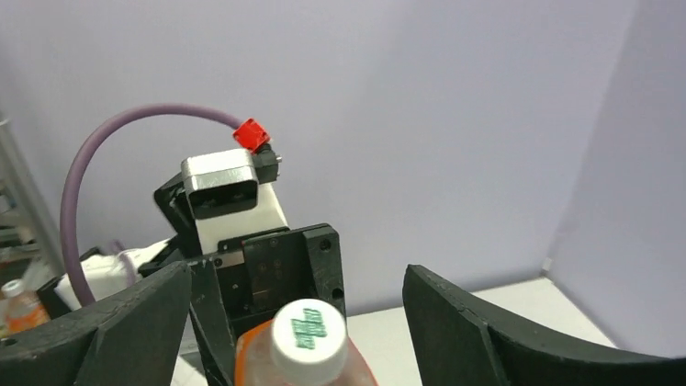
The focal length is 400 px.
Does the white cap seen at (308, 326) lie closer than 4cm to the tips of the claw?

yes

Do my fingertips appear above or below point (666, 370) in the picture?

above

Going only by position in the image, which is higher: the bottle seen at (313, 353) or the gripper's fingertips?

the gripper's fingertips

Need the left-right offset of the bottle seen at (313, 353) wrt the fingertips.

0.7cm to the right

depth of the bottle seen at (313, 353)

about 15.1cm

